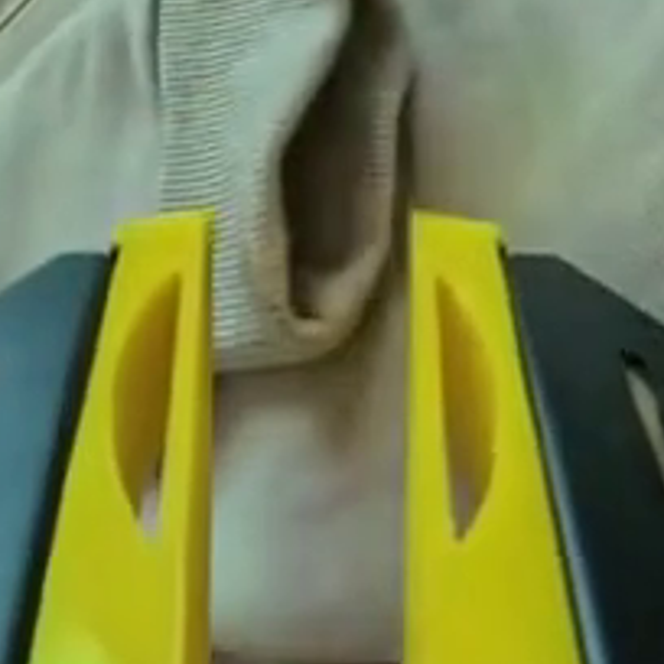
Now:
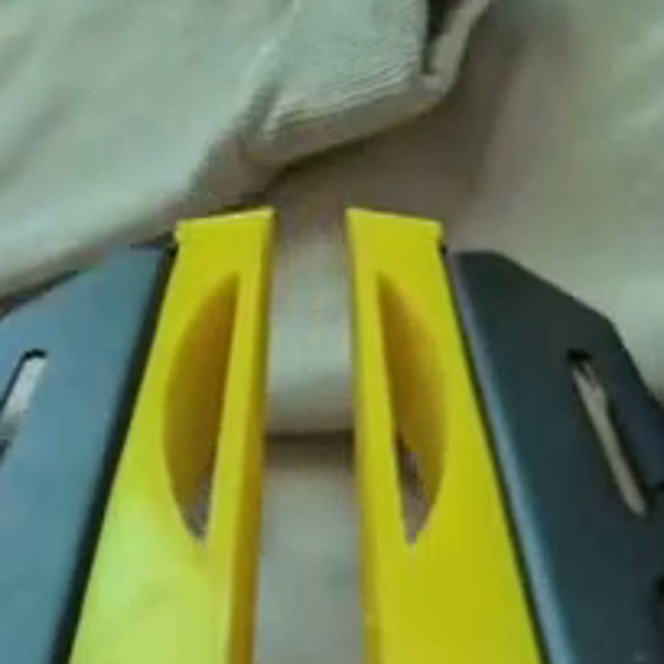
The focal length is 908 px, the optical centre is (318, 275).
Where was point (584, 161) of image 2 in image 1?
[592, 247]
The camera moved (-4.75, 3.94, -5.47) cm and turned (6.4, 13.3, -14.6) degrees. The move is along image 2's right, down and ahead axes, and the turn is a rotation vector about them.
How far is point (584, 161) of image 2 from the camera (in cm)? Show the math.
Match in image 1: (592, 247)
Lens distortion: too large to triangulate
Depth ≈ 18.1 cm
